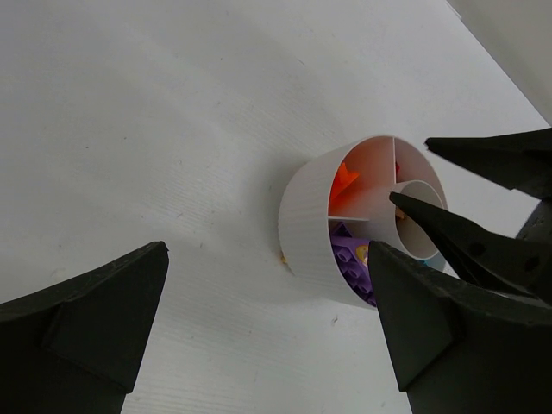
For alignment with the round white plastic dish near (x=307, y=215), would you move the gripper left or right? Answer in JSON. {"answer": "right"}
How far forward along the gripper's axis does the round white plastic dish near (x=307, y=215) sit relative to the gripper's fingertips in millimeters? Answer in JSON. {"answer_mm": 78}
